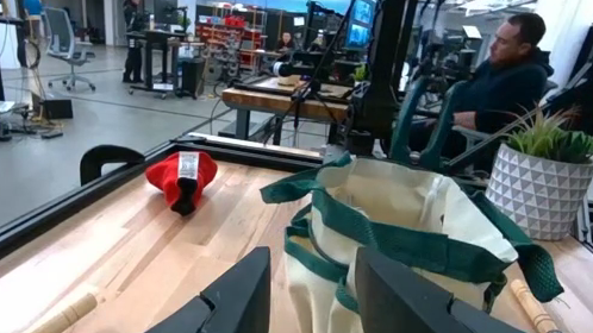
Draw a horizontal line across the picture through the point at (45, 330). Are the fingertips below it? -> No
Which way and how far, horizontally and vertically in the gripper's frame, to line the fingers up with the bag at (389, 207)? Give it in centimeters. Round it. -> 10 cm to the right, then 8 cm down
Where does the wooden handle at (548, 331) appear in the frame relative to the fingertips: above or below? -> Below
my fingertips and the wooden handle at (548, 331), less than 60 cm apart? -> Yes
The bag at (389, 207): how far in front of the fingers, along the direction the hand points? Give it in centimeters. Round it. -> 27 cm
